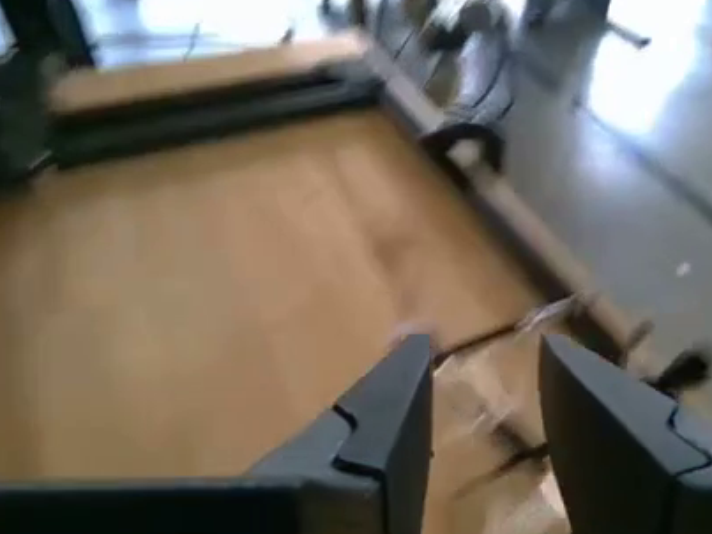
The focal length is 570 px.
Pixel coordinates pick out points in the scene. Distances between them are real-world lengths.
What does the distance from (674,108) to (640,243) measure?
0.96 meters

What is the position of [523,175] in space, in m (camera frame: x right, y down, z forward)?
(0.592, -0.320, 1.960)

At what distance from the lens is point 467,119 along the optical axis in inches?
20.17

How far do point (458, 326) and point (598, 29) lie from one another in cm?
304.6

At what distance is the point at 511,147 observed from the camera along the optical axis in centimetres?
208.8

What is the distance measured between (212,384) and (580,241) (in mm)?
1571

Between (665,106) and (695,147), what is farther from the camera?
(665,106)

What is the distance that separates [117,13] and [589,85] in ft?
7.26

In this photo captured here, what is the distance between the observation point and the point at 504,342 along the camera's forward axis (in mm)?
381

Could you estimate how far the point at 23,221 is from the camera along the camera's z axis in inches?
19.11

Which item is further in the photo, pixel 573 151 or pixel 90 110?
pixel 573 151

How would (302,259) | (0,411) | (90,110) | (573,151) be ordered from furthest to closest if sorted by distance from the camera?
1. (573,151)
2. (90,110)
3. (302,259)
4. (0,411)

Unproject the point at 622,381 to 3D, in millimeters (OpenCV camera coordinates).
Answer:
(39, 17, 79)

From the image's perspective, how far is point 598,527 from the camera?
2.93 inches

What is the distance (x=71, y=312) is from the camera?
41.7cm

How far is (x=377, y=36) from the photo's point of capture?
2333 millimetres

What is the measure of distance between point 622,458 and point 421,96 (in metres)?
0.56

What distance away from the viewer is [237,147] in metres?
0.55

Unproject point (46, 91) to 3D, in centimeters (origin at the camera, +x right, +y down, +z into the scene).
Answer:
(-29.0, -16.8, 58.9)

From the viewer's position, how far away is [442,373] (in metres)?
0.36

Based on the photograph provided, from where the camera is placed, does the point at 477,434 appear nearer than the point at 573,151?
Yes

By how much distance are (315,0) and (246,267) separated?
2.86 metres

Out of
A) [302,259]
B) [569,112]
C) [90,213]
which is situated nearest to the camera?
[302,259]
